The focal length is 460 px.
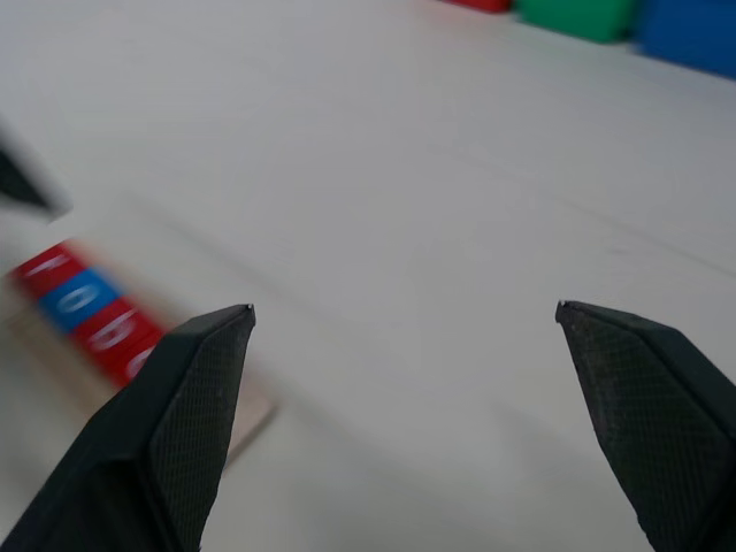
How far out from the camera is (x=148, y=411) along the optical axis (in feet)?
0.20

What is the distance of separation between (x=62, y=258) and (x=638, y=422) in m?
0.26

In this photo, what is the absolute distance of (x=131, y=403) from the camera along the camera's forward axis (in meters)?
0.06

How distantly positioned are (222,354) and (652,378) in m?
0.07

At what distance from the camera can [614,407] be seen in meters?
0.08

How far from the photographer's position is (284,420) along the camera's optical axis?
20.2 cm

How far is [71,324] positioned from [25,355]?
4.7cm

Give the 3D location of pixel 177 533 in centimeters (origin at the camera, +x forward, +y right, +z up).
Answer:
(6.3, -2.6, -3.6)

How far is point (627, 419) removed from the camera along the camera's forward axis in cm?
7.7

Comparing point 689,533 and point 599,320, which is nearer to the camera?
point 689,533

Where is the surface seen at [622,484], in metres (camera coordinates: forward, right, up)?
(0.079, 0.046, -0.037)

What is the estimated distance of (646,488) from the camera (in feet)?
0.23

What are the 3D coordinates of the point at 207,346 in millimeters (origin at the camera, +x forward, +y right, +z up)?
(77, -26, -12)

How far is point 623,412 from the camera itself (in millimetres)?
78

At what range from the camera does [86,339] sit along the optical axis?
203mm

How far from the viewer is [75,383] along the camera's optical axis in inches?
8.59

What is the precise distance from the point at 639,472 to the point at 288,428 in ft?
0.50

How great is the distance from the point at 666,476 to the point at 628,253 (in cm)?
23.8

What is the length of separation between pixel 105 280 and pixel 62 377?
0.170 ft
